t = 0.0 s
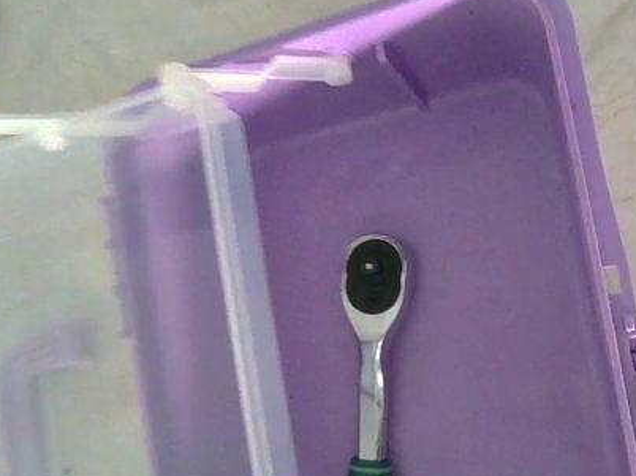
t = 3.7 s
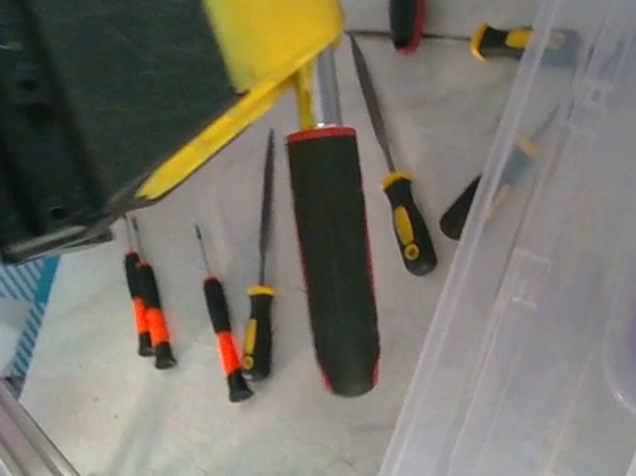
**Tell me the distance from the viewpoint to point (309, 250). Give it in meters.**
0.153 meters

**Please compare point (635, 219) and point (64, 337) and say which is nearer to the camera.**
point (635, 219)

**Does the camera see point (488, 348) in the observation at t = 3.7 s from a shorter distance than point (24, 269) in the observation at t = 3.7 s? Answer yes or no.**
yes

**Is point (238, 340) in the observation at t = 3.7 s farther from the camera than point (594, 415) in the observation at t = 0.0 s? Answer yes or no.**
yes

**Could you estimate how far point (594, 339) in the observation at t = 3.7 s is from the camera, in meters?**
0.261 meters

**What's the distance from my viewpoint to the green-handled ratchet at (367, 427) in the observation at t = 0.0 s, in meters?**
0.240 meters

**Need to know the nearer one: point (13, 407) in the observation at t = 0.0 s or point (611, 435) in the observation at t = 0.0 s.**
point (611, 435) in the observation at t = 0.0 s

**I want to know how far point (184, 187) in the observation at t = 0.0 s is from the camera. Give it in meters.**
0.208 meters

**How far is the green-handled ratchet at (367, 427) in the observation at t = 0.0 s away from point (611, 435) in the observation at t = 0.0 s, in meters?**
0.092 meters

